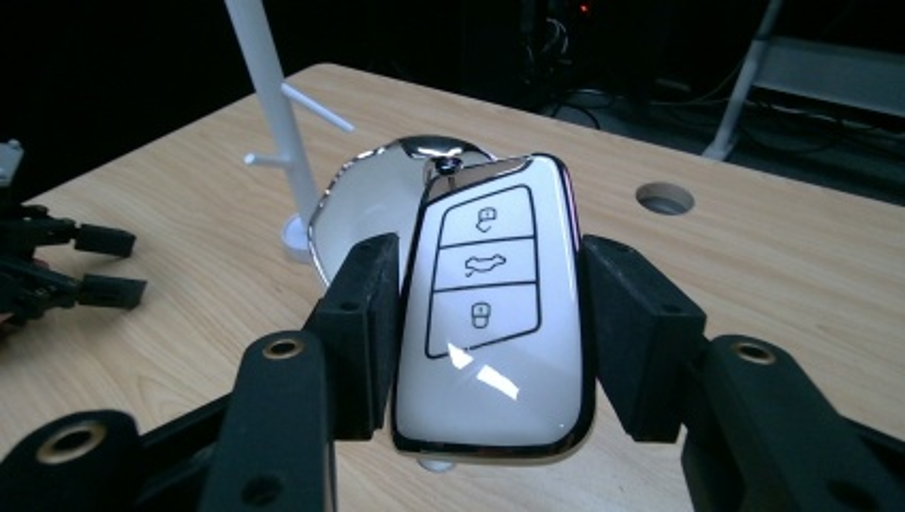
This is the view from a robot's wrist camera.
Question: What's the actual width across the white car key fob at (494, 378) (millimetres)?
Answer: ~37 millimetres

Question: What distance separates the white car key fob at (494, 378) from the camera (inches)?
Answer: ~3.5 inches

